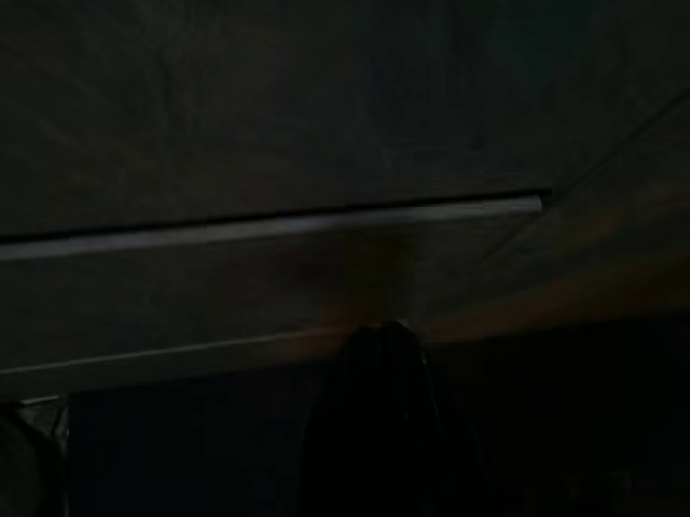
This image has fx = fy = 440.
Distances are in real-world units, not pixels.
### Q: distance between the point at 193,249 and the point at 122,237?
~28 millimetres

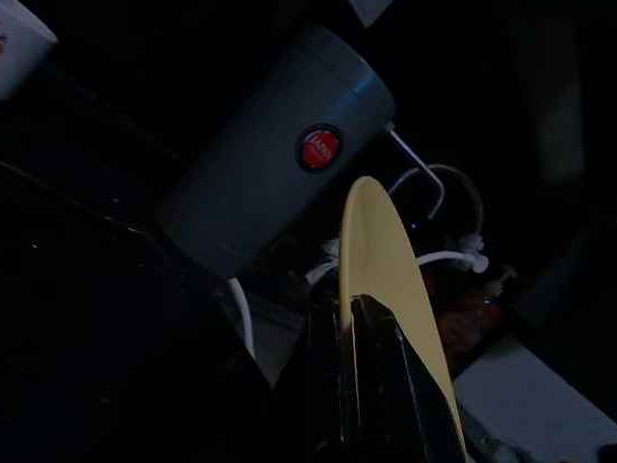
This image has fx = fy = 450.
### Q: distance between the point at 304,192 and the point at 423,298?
~232 millimetres

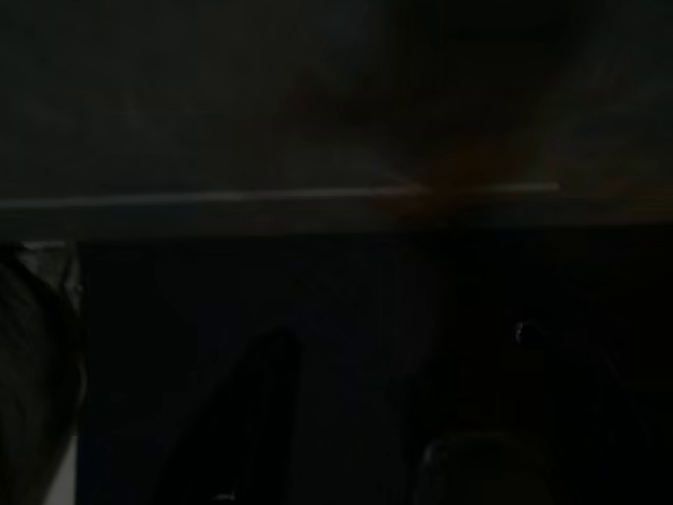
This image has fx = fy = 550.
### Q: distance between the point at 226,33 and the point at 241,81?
~30 millimetres

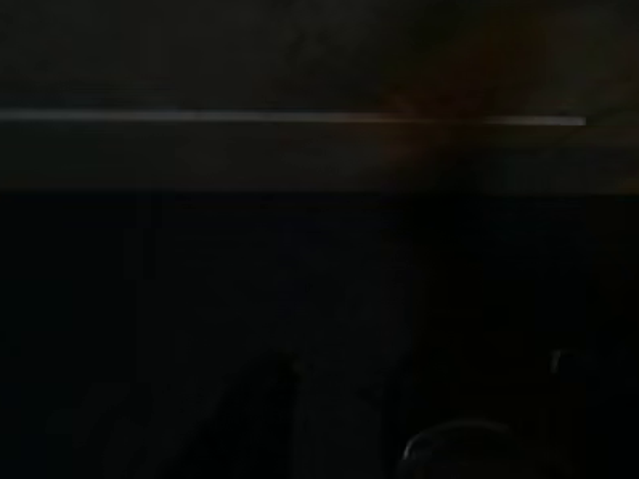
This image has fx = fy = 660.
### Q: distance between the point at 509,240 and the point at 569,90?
~376 millimetres

